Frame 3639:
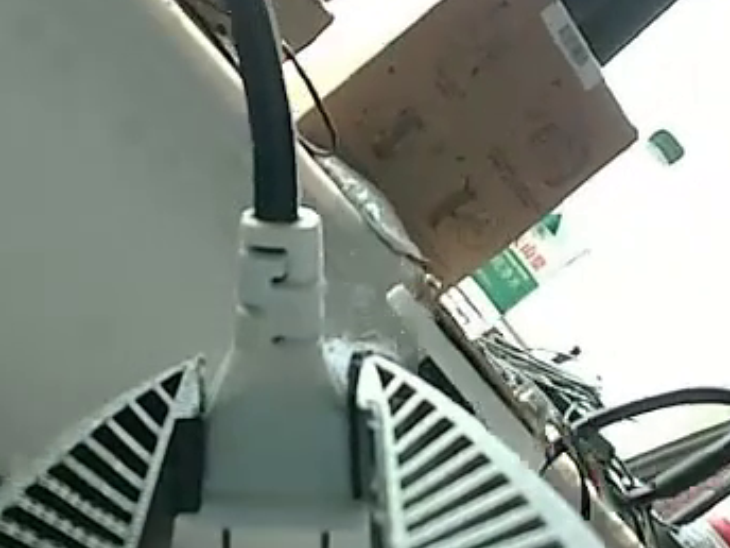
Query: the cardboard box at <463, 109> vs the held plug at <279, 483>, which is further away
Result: the cardboard box
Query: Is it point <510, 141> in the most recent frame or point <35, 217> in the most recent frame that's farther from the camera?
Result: point <510, 141> in the most recent frame
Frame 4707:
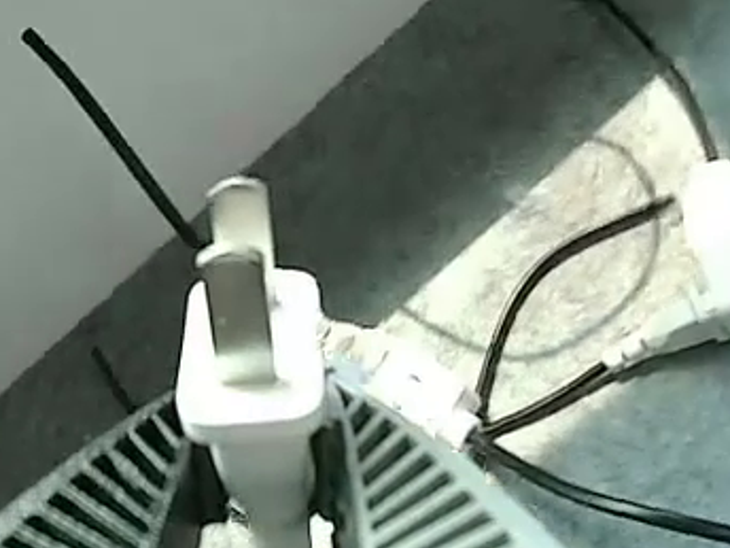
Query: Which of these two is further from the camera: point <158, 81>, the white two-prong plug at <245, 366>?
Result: point <158, 81>
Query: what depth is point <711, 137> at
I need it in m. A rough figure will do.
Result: 0.36 m
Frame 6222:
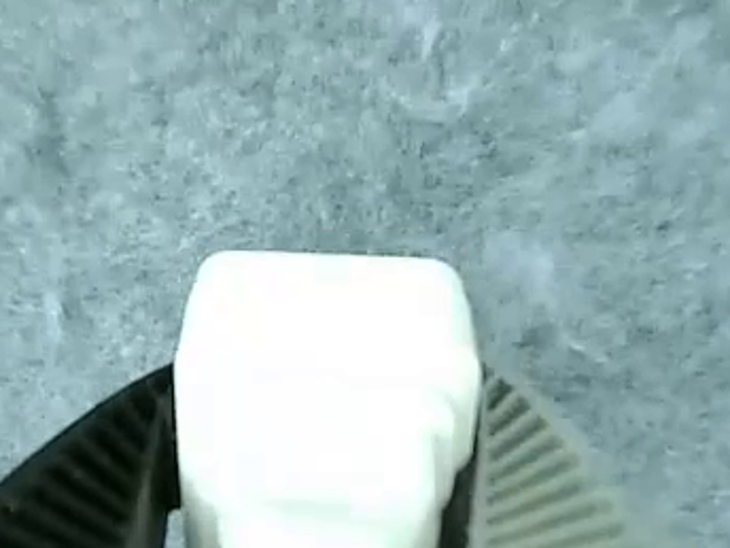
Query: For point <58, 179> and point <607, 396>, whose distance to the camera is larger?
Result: point <607, 396>
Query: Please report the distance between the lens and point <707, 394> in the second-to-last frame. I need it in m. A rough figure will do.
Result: 0.33 m
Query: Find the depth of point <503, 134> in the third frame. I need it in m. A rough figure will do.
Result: 0.17 m
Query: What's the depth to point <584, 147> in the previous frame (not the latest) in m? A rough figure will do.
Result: 0.38 m
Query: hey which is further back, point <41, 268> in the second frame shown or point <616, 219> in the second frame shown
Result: point <41, 268> in the second frame shown
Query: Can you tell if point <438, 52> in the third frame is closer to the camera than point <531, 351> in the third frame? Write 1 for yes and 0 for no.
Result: 1
